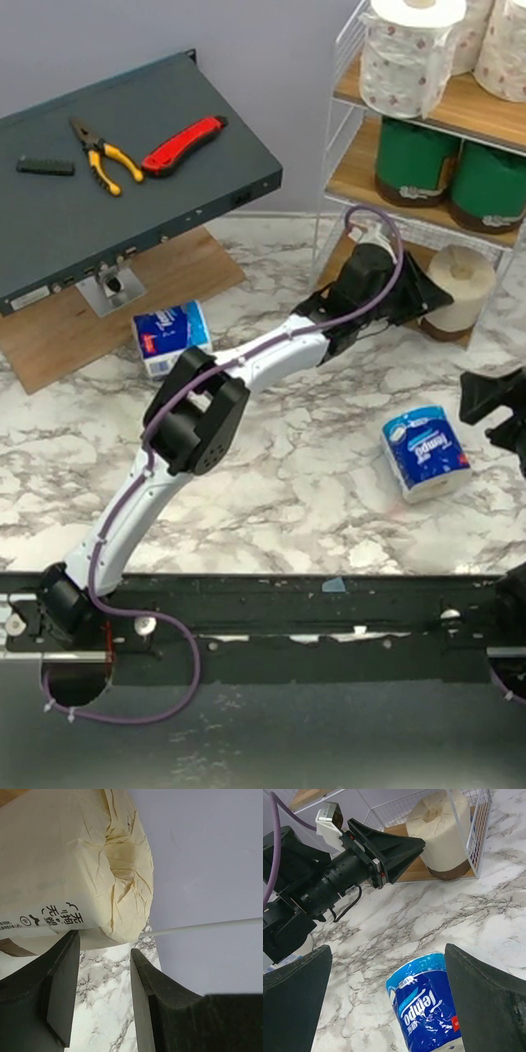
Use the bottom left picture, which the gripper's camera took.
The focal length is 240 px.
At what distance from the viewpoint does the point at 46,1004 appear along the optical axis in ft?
0.22

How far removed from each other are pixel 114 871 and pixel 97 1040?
0.812ft

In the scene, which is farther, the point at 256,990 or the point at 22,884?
the point at 256,990

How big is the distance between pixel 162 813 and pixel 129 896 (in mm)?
347

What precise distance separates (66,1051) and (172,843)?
425mm

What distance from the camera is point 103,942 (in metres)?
0.15

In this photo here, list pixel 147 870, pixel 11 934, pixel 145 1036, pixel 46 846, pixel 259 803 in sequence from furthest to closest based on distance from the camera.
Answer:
pixel 259 803, pixel 147 870, pixel 11 934, pixel 46 846, pixel 145 1036

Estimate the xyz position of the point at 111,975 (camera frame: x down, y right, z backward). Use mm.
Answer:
(83, -30, -355)

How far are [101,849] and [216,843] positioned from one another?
349 mm

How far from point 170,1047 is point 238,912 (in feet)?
1.43

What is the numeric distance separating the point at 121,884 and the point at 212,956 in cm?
40.0

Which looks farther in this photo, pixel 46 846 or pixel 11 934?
pixel 11 934

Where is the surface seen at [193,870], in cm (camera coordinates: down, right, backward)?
(-9.4, 11.6, -45.4)

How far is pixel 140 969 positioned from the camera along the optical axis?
104 millimetres

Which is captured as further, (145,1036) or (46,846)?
(46,846)

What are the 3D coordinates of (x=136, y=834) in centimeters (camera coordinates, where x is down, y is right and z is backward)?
(-6.3, 0.4, -17.3)

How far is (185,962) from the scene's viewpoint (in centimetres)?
52.5

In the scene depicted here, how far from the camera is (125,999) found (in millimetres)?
383

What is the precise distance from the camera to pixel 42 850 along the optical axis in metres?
0.12

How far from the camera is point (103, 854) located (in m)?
0.13

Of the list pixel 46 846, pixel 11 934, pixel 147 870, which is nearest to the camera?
pixel 46 846

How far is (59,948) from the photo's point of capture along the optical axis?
4.36 inches

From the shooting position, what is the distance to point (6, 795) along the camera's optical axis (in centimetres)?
20.8
